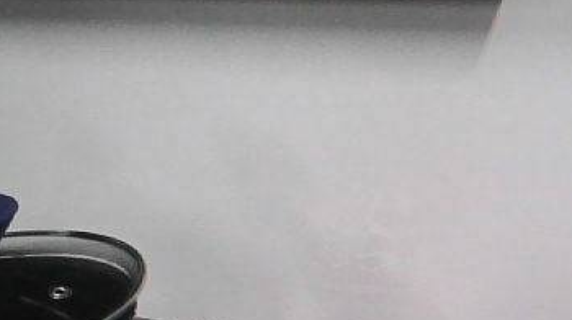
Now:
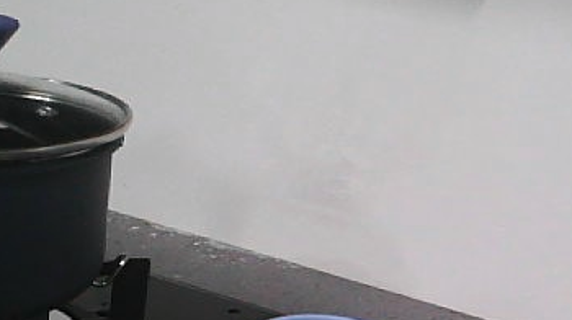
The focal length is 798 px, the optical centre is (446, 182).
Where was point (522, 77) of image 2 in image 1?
[537, 126]
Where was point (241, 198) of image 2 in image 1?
[278, 289]
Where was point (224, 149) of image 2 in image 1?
[252, 244]
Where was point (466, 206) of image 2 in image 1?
[506, 264]
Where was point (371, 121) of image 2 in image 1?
[392, 195]
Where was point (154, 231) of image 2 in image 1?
out of view
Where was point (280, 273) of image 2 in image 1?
out of view
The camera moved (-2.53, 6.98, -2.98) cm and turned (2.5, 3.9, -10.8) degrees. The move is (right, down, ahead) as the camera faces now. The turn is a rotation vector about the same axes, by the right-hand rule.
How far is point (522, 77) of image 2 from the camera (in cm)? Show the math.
In image 1: (537, 126)
Lens distortion: small
With the camera's turn undone = (537, 126) rotated by (-2.5, -3.9, 10.8) degrees = (488, 174)
Parallax in y = 174 - 77 = 97 px
Pixels from centre = 174 - 182 = -8 px
Depth = (focal length · move down - pixels from centre · move ahead) / parallax = (798 · 6.98 - (-8) · (-2.98)) / 97 = (5570.04 - 23.84) / 97 = 5546.2 / 97 = 57.2 cm
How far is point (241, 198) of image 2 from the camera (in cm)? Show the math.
In image 1: (278, 289)
Lens distortion: small
With the camera's turn undone = (278, 289) rotated by (-2.5, -3.9, 10.8) degrees = (199, 287)
Parallax in y = 287 - 198 = 89 px
Pixels from centre = 287 - 182 = 105 px
Depth = (focal length · move down - pixels from centre · move ahead) / parallax = (798 · 6.98 - 105 · (-2.98)) / 89 = (5570.04 - (-312.9)) / 89 = 5882.94 / 89 = 66.1 cm
